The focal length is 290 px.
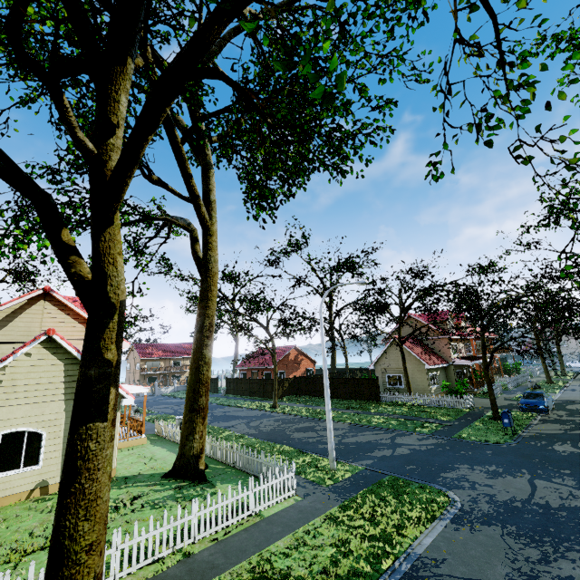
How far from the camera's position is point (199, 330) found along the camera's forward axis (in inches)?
555

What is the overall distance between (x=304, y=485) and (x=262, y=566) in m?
4.73

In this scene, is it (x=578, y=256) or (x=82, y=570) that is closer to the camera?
(x=82, y=570)

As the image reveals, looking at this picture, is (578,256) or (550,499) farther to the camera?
(550,499)

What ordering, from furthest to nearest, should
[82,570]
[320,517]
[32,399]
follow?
[32,399] > [320,517] > [82,570]

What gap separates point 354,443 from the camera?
17047 millimetres

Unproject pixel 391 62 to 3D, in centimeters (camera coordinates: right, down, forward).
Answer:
(402, -903, 1154)

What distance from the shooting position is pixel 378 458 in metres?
14.5

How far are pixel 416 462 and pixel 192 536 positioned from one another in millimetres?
10294

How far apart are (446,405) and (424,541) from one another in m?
19.7

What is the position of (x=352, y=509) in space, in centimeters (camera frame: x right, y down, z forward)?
(210, 732, 966)

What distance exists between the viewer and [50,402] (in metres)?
12.3

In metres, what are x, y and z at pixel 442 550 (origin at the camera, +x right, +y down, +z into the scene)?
(3.99, 6.80, 7.57)

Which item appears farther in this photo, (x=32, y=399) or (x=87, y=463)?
(x=32, y=399)

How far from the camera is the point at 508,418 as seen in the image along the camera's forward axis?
17141mm

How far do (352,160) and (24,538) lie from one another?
60.9ft

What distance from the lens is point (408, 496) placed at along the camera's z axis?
10.3 metres

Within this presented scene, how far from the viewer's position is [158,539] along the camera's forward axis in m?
7.66

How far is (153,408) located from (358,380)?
2490cm

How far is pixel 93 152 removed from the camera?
559cm

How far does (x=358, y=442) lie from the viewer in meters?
17.2

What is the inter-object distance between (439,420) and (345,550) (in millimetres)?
16897

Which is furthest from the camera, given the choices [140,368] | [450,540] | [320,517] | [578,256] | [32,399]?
[140,368]
